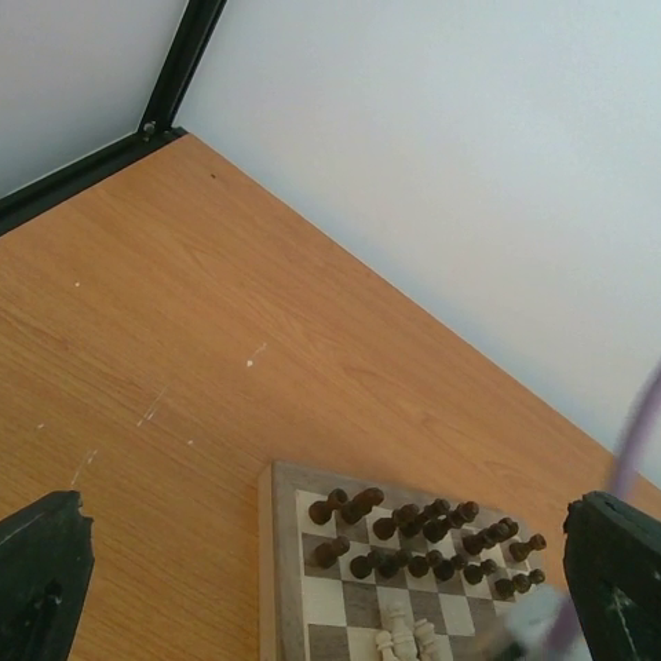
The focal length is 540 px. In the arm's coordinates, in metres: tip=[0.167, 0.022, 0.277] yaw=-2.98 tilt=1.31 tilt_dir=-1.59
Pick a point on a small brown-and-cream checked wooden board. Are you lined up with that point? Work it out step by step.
Small brown-and-cream checked wooden board: pixel (318, 613)
Where the gripper would land if lowered vertically: below the picture
Offset right in the picture ≈ 0.153 m
Offset up in the picture ≈ 0.086 m
Picture right, in the arm's axes = (cos(yaw), sin(yaw)) = (cos(-2.98), sin(-2.98)) = (-0.987, -0.161)
Picture up, in the arm's axes = (-sin(yaw), cos(yaw)) = (0.161, -0.987)
Move = offset right × picture right + offset up × picture up = 0.153 × (-0.987, -0.161) + 0.086 × (0.161, -0.987) = (-0.137, -0.110) m
Target = tip + move = (0.167, 0.022) + (-0.137, -0.110) = (0.030, -0.088) m
Distance to move = √((-0.137)² + (-0.110)²) = 0.176 m
Lined up (within 0.02 m)? 0.176 ≥ 0.02, so no
